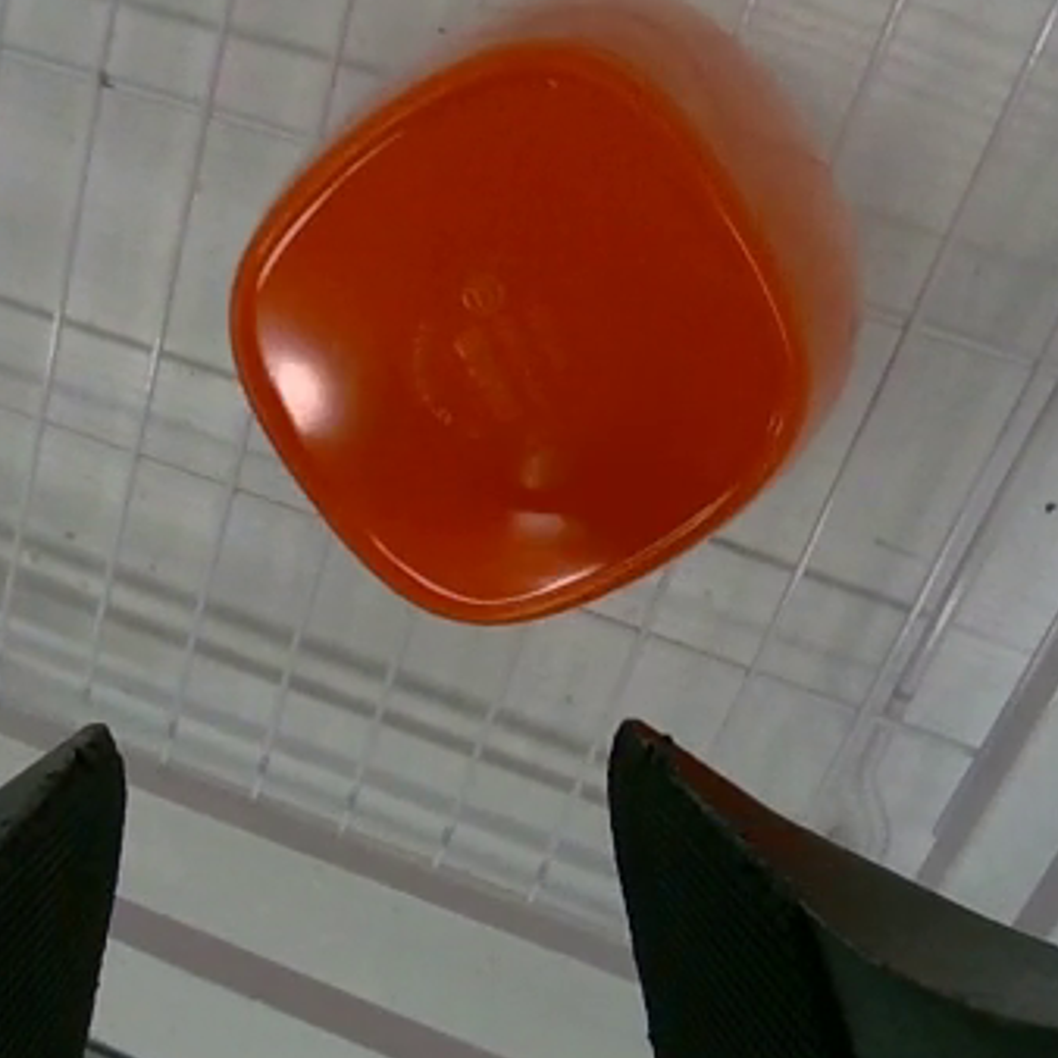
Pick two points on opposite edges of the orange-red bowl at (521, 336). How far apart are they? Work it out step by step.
Physical size ≈ 8.1 cm
Edge pixels: (398, 88), (710, 531)
Apparent size = √((710 − 398)² + (531 − 88)²) = 542 px
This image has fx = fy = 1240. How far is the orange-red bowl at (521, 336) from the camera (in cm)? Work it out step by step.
Depth = focal length × physical size / apparent size = 1240 × 8.1 / 542 = 18.5 cm
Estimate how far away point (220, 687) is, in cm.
37.1
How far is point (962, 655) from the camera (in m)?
0.31
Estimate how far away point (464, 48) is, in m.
0.18
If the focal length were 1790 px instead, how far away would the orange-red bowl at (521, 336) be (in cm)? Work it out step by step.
Depth = focal length × physical size / apparent size = 1790 × 8.1 / 542 = 26.8 cm
